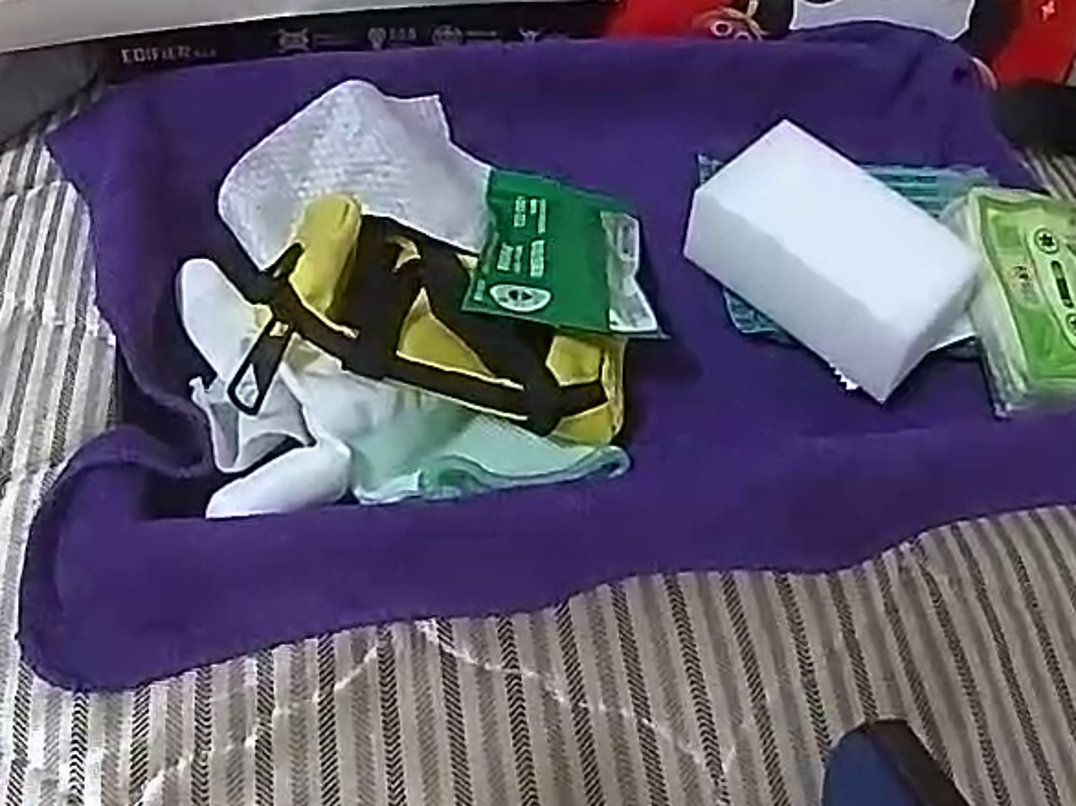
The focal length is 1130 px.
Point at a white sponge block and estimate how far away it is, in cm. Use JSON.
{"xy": [829, 248], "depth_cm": 31.2}
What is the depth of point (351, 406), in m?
0.289
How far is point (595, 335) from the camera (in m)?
0.307
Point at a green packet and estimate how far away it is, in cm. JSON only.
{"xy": [542, 248], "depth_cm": 33.9}
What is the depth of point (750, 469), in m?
0.281
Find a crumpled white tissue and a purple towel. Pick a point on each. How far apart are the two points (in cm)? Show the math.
Crumpled white tissue: at (331, 155), depth ≈ 36.2 cm
Purple towel: at (606, 507), depth ≈ 27.6 cm
Gap across the image ≈ 13.1 cm
Depth gap = 36.2 - 27.6 = 8.6 cm
Straight-line distance = √(gap across the image² + depth gap²) = √(13.1² + 8.6²) = 15.7 cm
